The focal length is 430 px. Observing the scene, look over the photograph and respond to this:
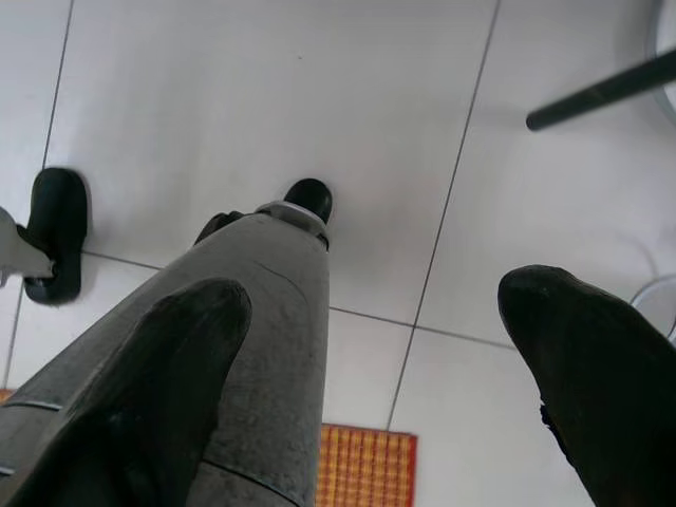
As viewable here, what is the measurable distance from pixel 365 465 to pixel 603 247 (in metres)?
0.484

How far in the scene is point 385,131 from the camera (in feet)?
1.943

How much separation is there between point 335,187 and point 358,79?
0.492ft

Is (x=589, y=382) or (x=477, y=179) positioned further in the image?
(x=477, y=179)

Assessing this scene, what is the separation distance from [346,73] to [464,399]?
1.663ft

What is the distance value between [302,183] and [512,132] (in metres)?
0.308

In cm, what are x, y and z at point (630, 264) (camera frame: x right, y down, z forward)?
(44.3, 2.9, 63.1)

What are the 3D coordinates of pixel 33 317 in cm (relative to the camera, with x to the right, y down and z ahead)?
(-42.7, 10.3, 60.2)

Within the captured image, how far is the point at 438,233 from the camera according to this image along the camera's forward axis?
61.5cm

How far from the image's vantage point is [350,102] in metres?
0.586

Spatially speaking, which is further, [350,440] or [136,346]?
[350,440]

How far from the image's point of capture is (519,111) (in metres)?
0.599

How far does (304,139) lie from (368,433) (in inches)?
17.47

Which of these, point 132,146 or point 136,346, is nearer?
point 136,346

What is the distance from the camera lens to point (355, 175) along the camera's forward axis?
596 mm

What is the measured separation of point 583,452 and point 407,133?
557mm

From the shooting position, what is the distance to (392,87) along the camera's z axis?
0.586 m

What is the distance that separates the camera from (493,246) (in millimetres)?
622

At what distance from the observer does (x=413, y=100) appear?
0.589m

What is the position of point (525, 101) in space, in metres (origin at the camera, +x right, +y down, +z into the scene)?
(0.270, -0.202, 0.598)

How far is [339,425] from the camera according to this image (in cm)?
63.9
